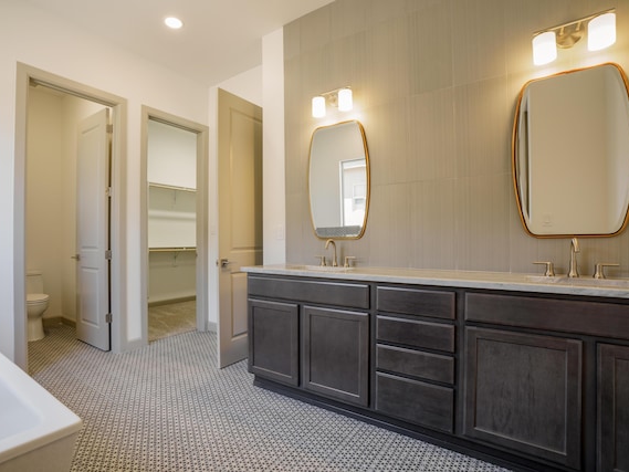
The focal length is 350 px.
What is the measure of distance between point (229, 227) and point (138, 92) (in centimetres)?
173

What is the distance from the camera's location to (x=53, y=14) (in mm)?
2801

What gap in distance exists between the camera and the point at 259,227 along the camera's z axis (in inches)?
135

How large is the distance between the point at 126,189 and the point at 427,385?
3.06 metres

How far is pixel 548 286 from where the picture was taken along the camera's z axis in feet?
5.10

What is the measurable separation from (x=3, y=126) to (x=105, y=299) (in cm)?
164

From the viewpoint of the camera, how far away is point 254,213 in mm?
3378

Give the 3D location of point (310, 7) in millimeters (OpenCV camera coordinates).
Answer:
(-41, -1851, 2866)

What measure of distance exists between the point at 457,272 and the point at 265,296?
1255 mm

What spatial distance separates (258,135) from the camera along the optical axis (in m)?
3.43

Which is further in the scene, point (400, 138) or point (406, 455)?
point (400, 138)

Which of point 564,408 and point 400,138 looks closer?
point 564,408

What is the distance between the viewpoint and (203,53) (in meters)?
3.48

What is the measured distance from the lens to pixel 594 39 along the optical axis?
1868 mm

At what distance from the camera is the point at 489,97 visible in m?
2.18

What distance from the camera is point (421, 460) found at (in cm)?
176

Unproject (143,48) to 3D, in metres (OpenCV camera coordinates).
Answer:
(-1.65, -1.81, 3.34)

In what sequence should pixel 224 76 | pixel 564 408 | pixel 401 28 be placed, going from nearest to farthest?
pixel 564 408 < pixel 401 28 < pixel 224 76

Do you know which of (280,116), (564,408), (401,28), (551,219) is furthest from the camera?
(280,116)

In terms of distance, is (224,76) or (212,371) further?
(224,76)

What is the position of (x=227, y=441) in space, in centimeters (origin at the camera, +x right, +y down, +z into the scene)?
(-47, 110, 187)

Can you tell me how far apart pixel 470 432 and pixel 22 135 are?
3.53m

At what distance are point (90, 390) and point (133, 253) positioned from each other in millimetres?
1331
